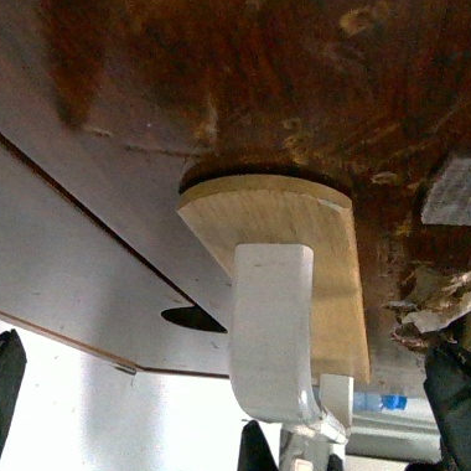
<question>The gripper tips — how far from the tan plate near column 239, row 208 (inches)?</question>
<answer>1.4</answer>
